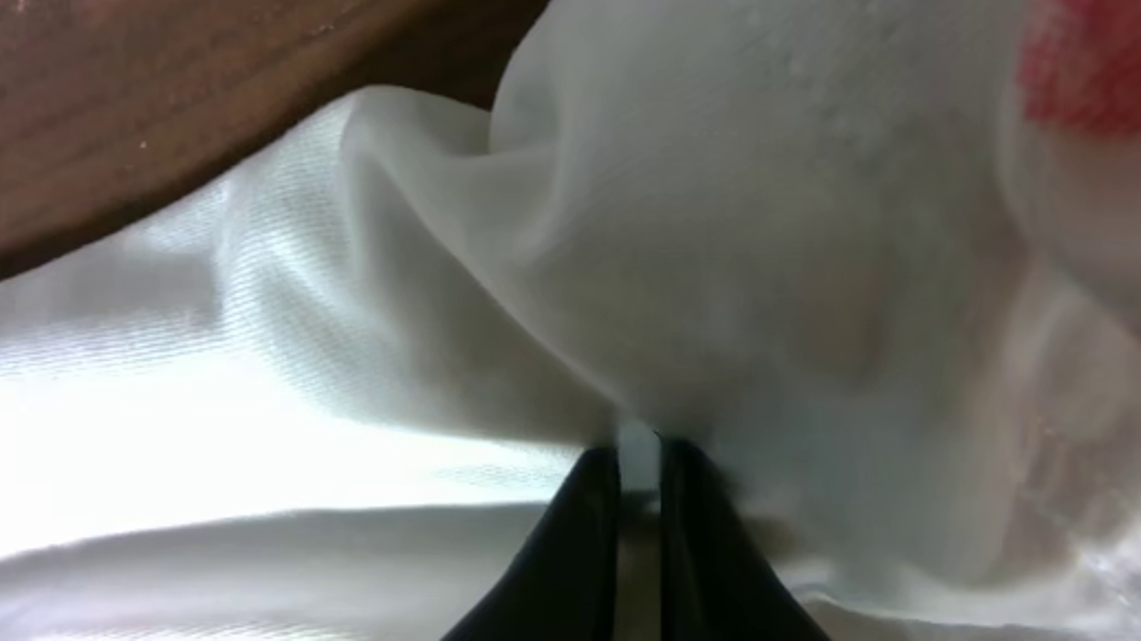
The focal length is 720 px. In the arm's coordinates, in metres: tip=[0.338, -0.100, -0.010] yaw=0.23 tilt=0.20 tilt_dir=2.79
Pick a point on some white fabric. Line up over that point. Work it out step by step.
White fabric: pixel (701, 247)
Where the gripper would land: (644, 493)
Gap right in the image ≈ 0.006 m
Gap up in the image ≈ 0.036 m
Image right, in the arm's axes = (cos(yaw), sin(yaw)) = (cos(0.23), sin(0.23)) = (0.974, 0.228)
Image up, in the arm's axes = (-sin(yaw), cos(yaw)) = (-0.228, 0.974)
Move = gap right · image right + gap up · image up = 0.006 · (0.974, 0.228) + 0.036 · (-0.228, 0.974) = (-0.002, 0.036) m
Goal = tip + move = (0.338, -0.100) + (-0.002, 0.036) = (0.336, -0.064) m
Distance to move = √((-0.002)² + 0.036²) = 0.036 m
Lined up already (within 0.02 m)? 0.036 ≥ 0.02, so no
